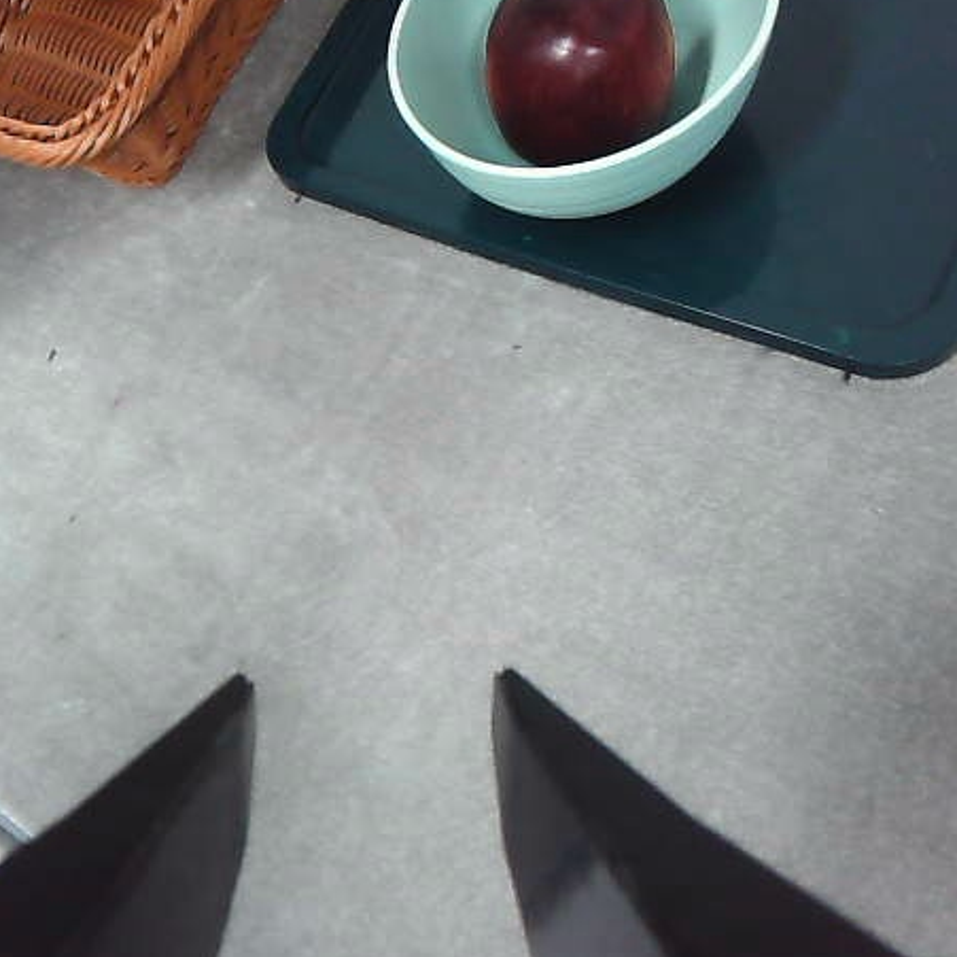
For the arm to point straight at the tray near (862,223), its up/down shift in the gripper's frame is 3.6 cm up.
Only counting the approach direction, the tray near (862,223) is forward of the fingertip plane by 20.5 cm.
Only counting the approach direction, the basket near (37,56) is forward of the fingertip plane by 39.8 cm.
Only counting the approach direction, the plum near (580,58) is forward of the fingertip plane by 21.2 cm.
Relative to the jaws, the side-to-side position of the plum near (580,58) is 6.3 cm to the right.
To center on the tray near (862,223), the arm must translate right.
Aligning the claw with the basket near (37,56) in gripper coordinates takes 15.9 cm to the left and 9.2 cm up.
